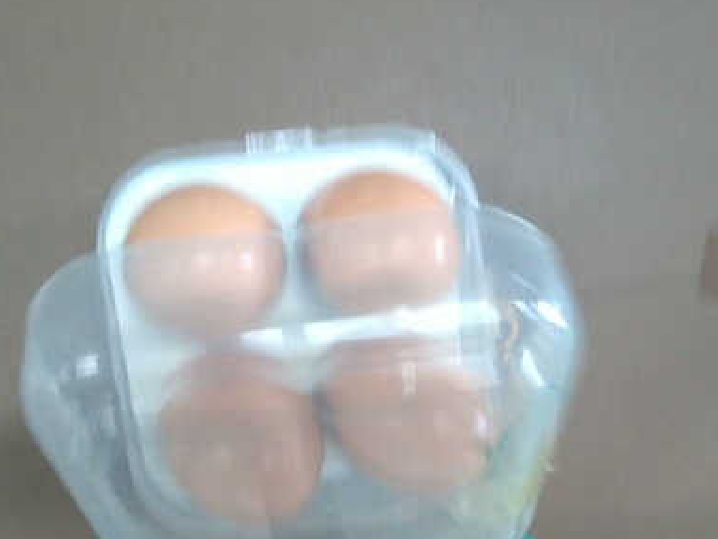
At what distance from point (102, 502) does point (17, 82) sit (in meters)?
0.129

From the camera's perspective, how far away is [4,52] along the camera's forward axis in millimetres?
228

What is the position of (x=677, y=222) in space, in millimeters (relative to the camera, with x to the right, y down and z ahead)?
(106, -15, 245)

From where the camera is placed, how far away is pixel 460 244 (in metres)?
0.197

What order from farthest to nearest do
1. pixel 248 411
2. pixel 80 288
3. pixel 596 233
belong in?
1. pixel 596 233
2. pixel 80 288
3. pixel 248 411

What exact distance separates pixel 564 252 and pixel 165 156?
0.430ft

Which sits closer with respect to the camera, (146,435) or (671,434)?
(146,435)

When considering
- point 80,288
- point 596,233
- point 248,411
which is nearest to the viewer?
point 248,411

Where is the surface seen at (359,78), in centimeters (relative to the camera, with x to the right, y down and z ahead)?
(0.0, -6.0, 23.8)

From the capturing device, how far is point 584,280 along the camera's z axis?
0.242 meters

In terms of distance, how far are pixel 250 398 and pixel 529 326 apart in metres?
0.093

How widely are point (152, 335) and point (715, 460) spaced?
7.49 inches

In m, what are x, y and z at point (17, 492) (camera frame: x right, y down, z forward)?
(-0.108, 0.070, 0.224)

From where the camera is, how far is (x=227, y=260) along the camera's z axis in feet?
0.605

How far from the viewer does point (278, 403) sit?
0.621 feet

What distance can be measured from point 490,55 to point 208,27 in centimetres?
8.9

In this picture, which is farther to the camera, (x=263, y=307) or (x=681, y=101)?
(x=681, y=101)

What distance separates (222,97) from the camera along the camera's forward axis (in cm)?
23.4

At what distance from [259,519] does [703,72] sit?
0.657ft

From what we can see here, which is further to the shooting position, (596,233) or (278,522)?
(596,233)

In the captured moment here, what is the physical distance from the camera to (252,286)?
18.6cm

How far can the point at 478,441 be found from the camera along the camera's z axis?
19.3cm

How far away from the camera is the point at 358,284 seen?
0.189m
